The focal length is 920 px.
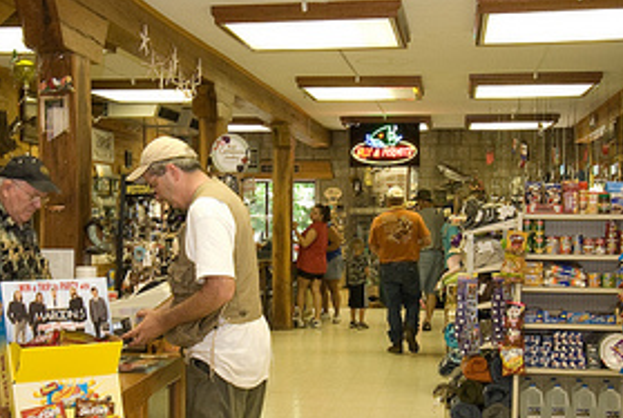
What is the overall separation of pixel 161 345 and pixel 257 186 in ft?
41.4

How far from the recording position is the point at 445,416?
6.84m

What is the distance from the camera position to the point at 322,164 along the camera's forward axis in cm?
1757

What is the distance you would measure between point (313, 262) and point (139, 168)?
878 centimetres

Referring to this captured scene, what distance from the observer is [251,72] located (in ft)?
33.7

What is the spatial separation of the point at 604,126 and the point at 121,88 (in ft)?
22.4

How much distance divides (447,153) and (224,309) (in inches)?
561

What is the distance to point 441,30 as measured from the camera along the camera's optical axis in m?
7.92

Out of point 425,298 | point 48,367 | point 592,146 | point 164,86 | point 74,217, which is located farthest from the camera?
point 592,146

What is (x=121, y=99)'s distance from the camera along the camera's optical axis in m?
10.6

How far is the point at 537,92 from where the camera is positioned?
413 inches

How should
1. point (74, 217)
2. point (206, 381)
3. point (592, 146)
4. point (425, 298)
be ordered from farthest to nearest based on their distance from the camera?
point (592, 146), point (425, 298), point (74, 217), point (206, 381)

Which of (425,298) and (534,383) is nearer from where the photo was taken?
(534,383)

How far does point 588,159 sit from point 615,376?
32.9 feet

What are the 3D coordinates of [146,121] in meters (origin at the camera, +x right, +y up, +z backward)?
(-2.42, 1.26, -13.38)

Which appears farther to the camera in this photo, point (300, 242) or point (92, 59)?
point (300, 242)

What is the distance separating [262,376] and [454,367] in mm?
3343

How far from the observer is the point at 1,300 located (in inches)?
113

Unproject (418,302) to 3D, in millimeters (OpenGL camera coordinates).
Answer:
(1154, -1018, -9925)

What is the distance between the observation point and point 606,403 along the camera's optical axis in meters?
5.82

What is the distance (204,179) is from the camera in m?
3.67

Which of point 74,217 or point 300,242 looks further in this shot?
point 300,242

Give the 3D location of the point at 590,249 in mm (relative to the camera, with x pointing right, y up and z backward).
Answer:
(1796, -262, -5957)
